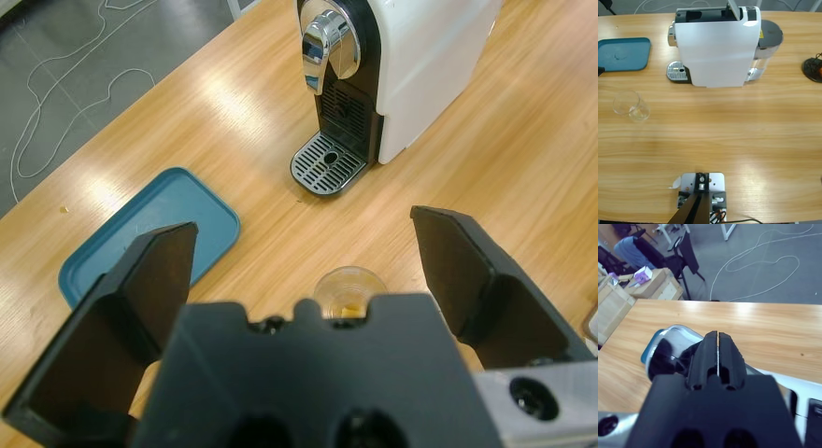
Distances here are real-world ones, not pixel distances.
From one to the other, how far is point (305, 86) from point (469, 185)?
0.947 feet

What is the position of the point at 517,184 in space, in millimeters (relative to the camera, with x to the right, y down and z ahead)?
(258, -69, 336)

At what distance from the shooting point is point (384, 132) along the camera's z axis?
1.009 ft

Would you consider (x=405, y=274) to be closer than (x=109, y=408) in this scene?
No

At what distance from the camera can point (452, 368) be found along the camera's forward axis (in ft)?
0.150

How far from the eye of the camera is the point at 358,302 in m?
0.320

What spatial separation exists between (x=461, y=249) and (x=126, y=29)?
2655 mm

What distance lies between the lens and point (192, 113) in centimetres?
46.0

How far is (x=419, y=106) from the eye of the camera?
0.313 meters

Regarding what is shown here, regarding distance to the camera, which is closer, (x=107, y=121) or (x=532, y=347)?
(x=532, y=347)

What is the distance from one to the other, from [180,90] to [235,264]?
13.40 inches

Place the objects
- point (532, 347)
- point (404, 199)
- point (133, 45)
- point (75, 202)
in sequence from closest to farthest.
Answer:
point (532, 347)
point (404, 199)
point (75, 202)
point (133, 45)

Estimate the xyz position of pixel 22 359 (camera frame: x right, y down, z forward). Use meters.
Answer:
(-0.382, 0.159, 0.361)

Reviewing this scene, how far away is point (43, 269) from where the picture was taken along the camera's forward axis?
0.404m

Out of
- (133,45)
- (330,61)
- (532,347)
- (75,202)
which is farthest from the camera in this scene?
(133,45)

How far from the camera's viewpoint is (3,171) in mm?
1617

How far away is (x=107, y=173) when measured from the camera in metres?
0.445

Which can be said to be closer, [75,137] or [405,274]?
[405,274]

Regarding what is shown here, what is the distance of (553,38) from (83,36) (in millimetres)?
2792

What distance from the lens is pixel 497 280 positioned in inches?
2.84

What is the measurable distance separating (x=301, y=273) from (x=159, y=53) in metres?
2.064

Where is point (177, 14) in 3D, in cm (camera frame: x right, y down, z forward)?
(-86.0, -153.0, 183.3)

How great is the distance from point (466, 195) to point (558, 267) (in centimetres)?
12.3
